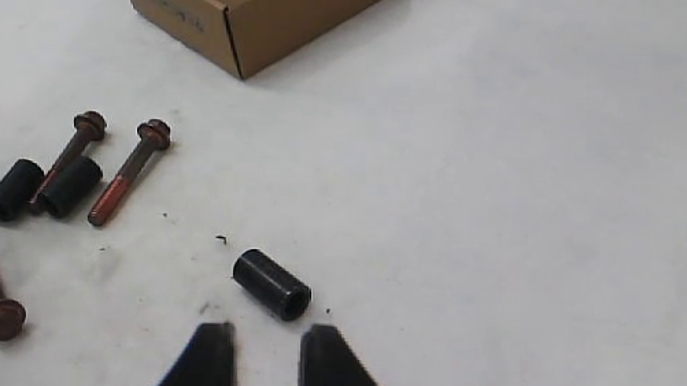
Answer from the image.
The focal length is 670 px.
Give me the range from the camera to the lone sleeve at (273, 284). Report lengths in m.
0.283m
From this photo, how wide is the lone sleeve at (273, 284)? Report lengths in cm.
1.8cm
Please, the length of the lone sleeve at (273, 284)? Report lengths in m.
0.038m
